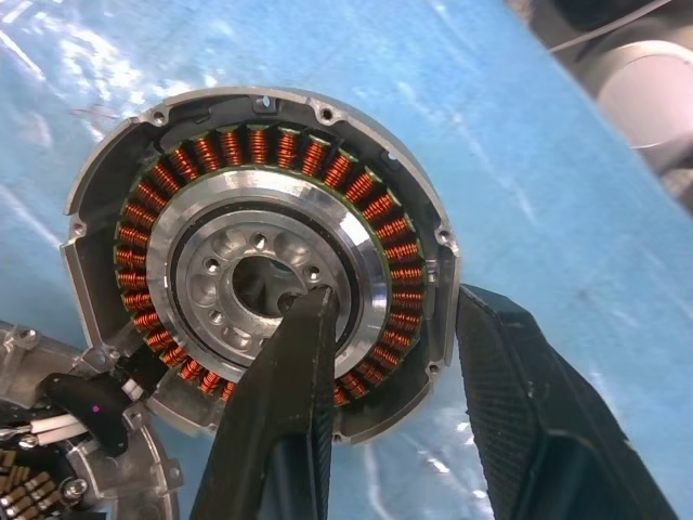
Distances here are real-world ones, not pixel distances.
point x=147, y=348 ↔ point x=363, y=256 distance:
0.054 m.
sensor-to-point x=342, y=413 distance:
0.102 m.
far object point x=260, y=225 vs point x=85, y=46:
Point x=85, y=46.
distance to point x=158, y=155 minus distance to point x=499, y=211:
-0.057 m.
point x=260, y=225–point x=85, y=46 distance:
0.095 m.
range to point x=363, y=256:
0.087 m.
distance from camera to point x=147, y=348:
0.097 m.
